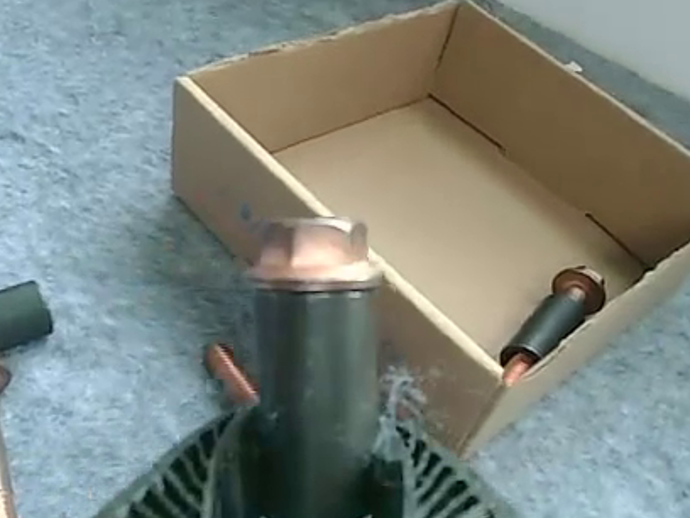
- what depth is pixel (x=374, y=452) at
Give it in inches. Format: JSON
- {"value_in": 4.2}
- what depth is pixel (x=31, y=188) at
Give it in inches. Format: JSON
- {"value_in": 11.2}
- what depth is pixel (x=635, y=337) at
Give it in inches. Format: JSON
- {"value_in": 11.4}
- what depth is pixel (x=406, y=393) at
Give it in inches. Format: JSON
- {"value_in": 9.1}
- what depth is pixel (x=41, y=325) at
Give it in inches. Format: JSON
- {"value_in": 9.1}
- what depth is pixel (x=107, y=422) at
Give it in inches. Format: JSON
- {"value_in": 8.8}
